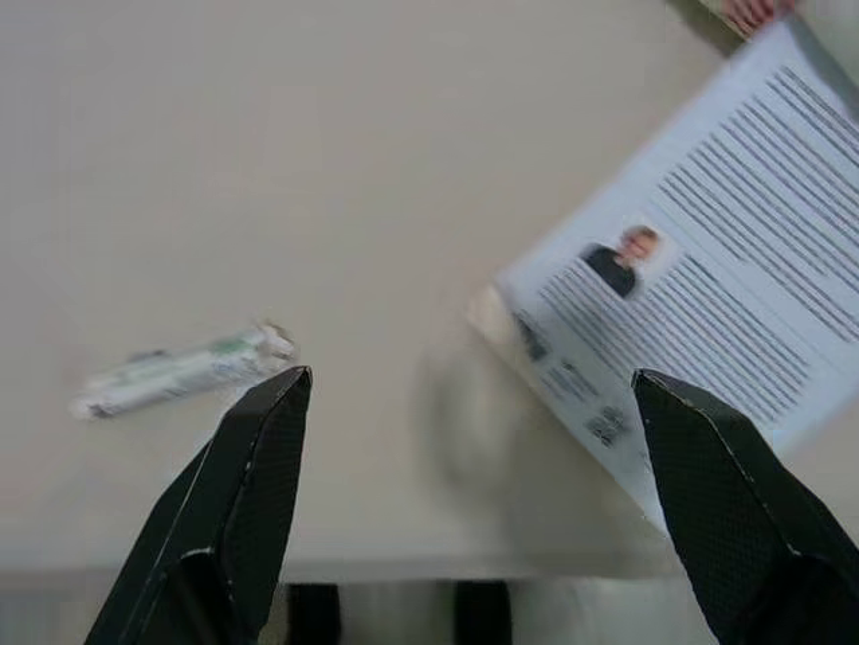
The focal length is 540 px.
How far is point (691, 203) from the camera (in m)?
0.258
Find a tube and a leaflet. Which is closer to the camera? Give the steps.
Tube: pixel (183, 372), depth: about 31.2 cm
Leaflet: pixel (697, 309), depth: about 25.0 cm
Comparison: 25.0 < 31.2
Closer to the camera: leaflet
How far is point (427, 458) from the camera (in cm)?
27.9
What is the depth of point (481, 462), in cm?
27.2
